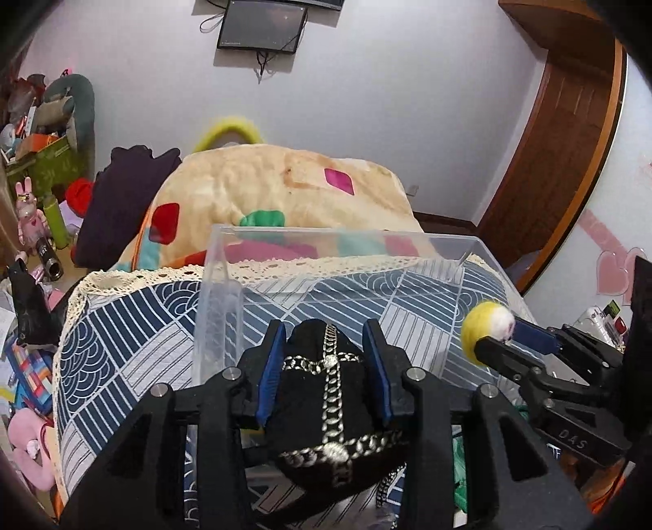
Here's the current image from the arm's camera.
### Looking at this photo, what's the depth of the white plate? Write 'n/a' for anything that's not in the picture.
n/a

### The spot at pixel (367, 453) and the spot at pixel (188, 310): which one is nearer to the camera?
the spot at pixel (367, 453)

